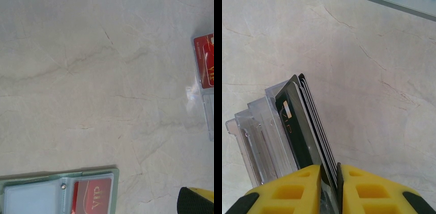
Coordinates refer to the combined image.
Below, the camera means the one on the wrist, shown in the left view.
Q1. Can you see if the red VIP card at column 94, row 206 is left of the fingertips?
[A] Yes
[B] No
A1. B

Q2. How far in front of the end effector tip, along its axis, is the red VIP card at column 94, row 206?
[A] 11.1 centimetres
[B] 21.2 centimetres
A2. A

